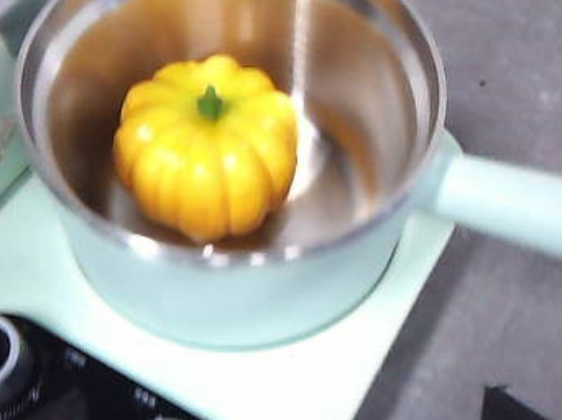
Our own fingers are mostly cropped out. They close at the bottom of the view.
In the gripper's own frame, what is the left/right and up/down move toward the yellow-orange pumpkin near [206, 145], in centimetres? Round it. Answer in a sentence. Answer: You point straight at the yellow-orange pumpkin near [206, 145] after moving 3 cm left and 0 cm up.
State the distance between the gripper fingertips and the steamer near [276, 294]. Measure in centimetres. Round it. Answer in a sentence. Answer: The distance from the fingertips to the steamer near [276, 294] is 14 cm.
How far does the hand need to go straight ahead to be even with the yellow-orange pumpkin near [206, 145], in centimetres? Round it. Answer in a sentence. Answer: The forward distance from the fingertips along the gripper's pointing direction to the yellow-orange pumpkin near [206, 145] is 18 cm.
